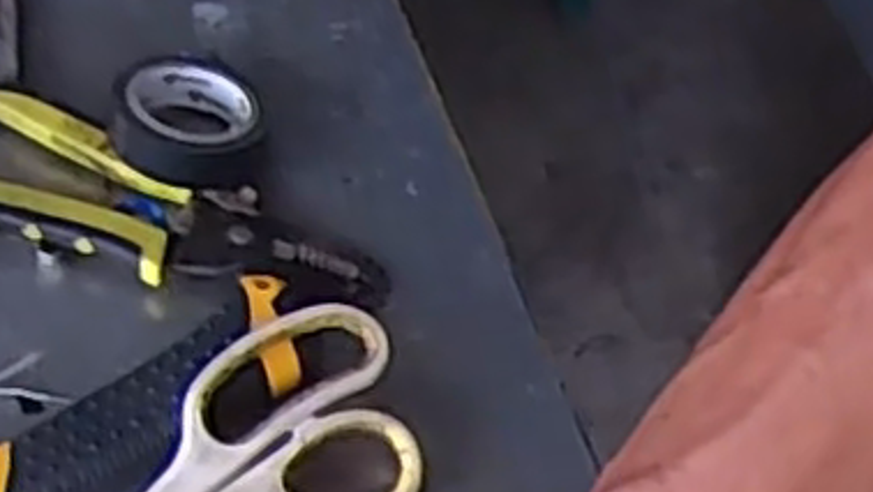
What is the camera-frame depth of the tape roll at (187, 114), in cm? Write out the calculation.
Edge pixels: (110, 127), (263, 127)
Physical span parallel to the image plane ≈ 5.7 cm
Span in the image = 263 - 110 = 153 px
Focal length ≈ 1490 px
Distance from the camera = focal length * physical span / span in the image = 1490 * 5.7 / 153 = 55.5 cm
